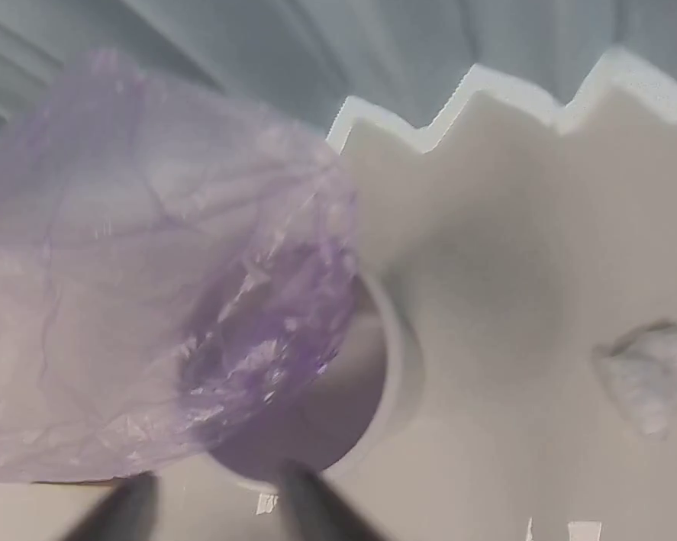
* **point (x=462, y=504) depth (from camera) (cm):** 44
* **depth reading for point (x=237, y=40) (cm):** 45
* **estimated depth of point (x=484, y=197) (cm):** 55
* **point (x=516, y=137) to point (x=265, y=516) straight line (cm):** 66
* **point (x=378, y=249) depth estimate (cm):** 59
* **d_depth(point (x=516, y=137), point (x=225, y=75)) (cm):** 10
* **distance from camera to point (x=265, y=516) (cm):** 54
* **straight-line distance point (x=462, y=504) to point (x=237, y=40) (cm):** 63
